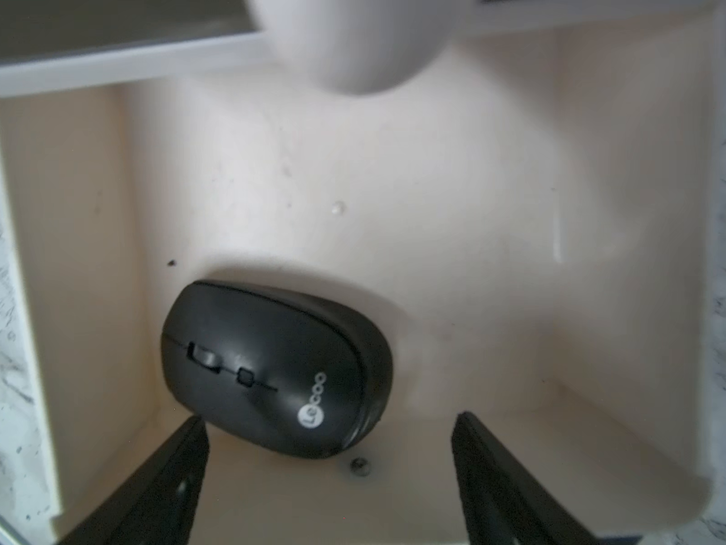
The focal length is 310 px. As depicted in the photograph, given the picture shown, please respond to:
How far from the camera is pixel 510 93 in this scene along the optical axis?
0.14 meters

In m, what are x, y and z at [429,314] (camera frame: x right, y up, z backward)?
(0.030, -0.018, -0.152)

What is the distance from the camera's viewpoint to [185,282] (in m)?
0.13

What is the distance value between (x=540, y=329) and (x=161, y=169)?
0.621ft

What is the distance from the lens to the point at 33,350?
0.09 meters

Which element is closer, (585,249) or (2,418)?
(585,249)

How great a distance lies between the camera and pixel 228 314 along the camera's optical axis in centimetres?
12.0

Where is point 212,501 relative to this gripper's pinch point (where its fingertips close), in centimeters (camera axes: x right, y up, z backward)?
(-4.8, -3.6, -2.0)

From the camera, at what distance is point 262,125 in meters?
0.13

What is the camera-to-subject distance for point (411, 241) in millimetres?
143

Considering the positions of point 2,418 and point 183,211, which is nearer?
point 183,211

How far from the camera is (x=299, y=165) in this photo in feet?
0.43

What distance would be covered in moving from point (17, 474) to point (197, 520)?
7.97 inches

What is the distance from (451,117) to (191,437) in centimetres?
14.6

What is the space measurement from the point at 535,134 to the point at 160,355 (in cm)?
18.7

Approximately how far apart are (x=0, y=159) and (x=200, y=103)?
0.07 metres

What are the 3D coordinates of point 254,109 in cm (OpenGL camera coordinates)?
(-4.7, 6.5, -12.5)

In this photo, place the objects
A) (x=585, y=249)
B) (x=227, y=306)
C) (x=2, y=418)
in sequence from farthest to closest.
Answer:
(x=2, y=418), (x=585, y=249), (x=227, y=306)

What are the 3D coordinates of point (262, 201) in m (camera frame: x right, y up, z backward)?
(-0.046, 0.030, -0.131)

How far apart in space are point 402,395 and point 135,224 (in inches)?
5.82

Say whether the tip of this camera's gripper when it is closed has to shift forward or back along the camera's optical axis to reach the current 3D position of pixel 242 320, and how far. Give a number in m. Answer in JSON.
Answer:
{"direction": "forward", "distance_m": 0.025}

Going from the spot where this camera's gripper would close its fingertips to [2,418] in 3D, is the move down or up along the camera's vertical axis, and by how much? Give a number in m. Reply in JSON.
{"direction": "down", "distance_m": 0.047}

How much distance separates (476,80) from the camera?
0.13 metres

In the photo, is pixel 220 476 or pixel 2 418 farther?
pixel 2 418

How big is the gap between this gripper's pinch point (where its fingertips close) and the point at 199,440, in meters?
0.04

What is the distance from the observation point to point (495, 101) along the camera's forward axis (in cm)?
13.6

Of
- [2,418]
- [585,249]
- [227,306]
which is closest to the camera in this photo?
[227,306]
